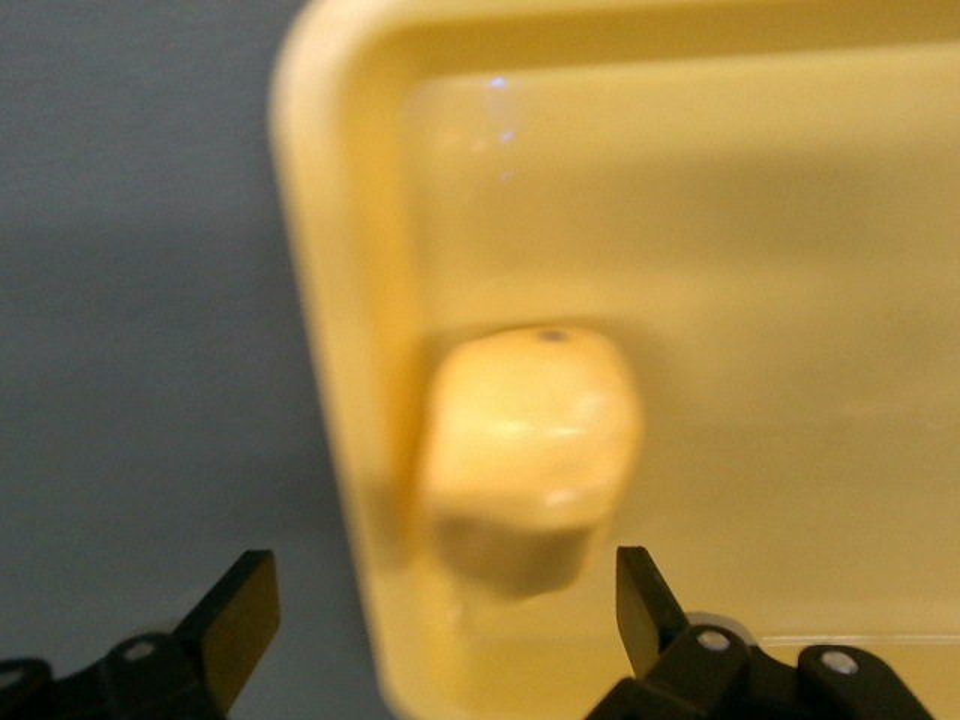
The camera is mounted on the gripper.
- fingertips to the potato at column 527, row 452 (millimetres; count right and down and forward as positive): (22, -41, -8)
